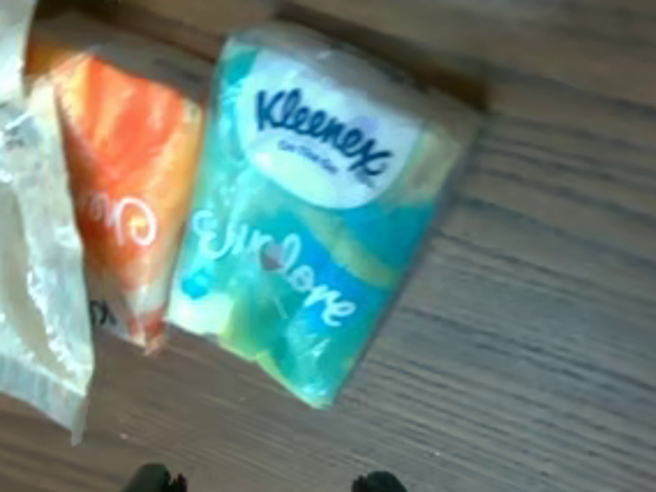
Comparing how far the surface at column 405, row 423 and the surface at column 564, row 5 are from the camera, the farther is the surface at column 405, row 423.
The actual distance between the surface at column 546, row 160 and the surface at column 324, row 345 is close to 6 centimetres.
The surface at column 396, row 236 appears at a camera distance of 15 centimetres.
